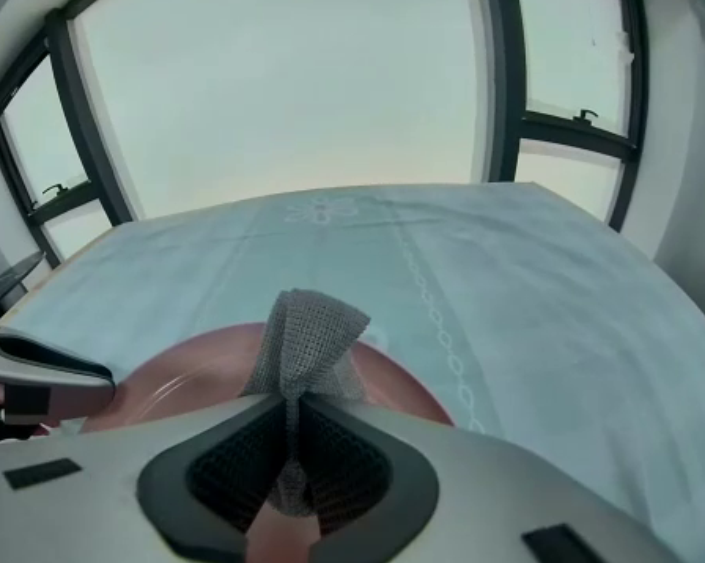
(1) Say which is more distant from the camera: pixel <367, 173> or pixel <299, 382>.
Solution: Pixel <367, 173>.
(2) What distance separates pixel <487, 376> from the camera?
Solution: 0.185 meters.
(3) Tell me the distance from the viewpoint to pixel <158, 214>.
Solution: 0.889 meters.
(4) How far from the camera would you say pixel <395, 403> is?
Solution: 0.153 meters.
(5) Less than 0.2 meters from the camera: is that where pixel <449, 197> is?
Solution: No.
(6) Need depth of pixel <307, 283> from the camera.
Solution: 0.280 meters.
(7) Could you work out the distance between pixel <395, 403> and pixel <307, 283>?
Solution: 0.171 meters.
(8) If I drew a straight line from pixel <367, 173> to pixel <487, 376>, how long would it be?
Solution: 0.850 meters.
